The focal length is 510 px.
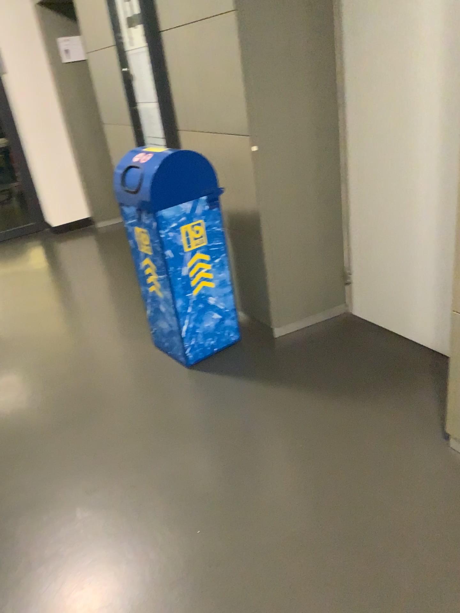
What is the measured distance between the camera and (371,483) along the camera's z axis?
181 cm

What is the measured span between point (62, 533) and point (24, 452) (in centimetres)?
56

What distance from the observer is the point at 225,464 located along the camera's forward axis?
2002mm

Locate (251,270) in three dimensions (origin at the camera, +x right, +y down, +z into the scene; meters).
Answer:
(0.12, -0.16, 2.74)

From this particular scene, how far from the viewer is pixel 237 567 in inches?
62.3

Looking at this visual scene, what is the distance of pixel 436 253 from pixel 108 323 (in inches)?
80.1

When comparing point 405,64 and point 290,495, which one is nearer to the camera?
point 290,495

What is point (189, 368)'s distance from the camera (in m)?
2.67

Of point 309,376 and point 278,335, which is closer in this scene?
point 309,376

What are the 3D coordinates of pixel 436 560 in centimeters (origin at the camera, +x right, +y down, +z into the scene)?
(62, 77, 151)

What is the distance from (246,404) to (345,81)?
1.59 meters

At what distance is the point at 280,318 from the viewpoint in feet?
9.18

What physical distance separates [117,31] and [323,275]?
88.6 inches

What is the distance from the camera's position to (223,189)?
106 inches

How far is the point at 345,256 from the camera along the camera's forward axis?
280 centimetres

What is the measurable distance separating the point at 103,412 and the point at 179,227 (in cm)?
95

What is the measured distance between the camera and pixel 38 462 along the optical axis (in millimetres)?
2164

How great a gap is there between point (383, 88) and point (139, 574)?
2135 millimetres

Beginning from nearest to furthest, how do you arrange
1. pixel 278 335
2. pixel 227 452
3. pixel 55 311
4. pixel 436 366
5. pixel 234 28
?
1. pixel 227 452
2. pixel 234 28
3. pixel 436 366
4. pixel 278 335
5. pixel 55 311

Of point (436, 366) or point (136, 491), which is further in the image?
point (436, 366)

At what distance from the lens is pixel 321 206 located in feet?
8.62

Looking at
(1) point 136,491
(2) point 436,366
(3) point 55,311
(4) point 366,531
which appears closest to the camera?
(4) point 366,531

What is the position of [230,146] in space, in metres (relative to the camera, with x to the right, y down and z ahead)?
(0.01, -0.79, 2.61)
